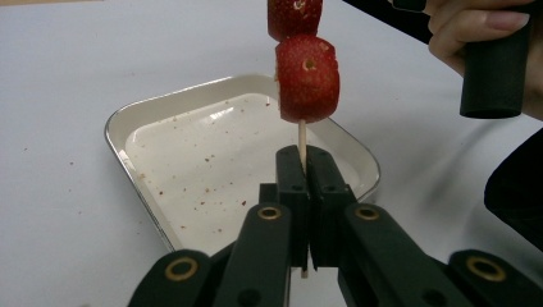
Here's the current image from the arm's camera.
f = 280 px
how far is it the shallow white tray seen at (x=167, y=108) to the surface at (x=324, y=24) Roughly 31.1 cm
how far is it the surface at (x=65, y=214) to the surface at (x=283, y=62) Roughly 15.0 cm
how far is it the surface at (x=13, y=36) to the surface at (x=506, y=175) Roughly 42.6 cm
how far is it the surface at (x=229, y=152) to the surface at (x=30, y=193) Roughly 12.0 cm
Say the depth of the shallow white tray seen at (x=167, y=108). Roughly 21.5 cm
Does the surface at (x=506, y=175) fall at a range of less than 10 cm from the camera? No
